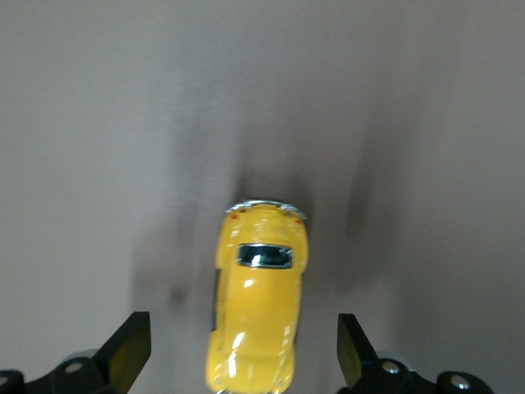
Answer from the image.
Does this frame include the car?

yes

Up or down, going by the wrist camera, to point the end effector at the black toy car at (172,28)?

The camera can't see the black toy car from here.

